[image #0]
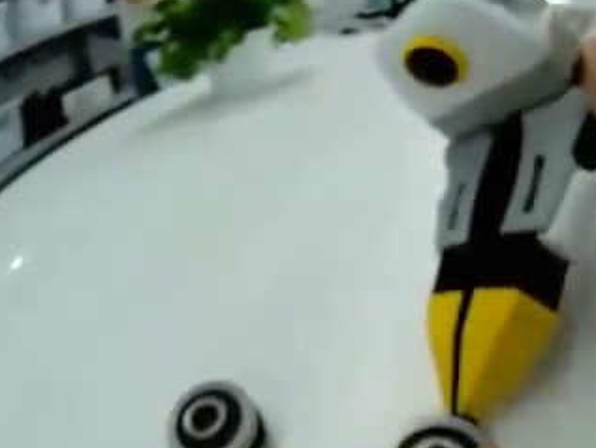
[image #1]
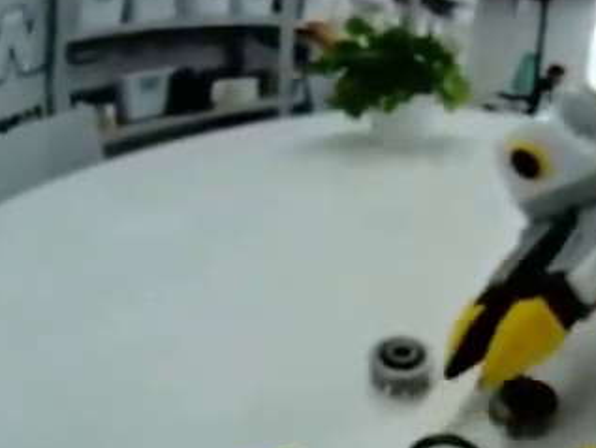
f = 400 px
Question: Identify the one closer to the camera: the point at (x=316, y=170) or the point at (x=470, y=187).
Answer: the point at (x=470, y=187)

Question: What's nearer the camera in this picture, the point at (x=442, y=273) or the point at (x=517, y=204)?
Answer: the point at (x=517, y=204)

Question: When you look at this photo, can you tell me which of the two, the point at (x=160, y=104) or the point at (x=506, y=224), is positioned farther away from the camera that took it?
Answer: the point at (x=160, y=104)

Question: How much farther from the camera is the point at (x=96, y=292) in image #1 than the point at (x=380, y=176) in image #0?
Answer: 2.3 in

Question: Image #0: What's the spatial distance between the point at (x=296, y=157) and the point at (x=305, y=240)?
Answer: about 6.3 in

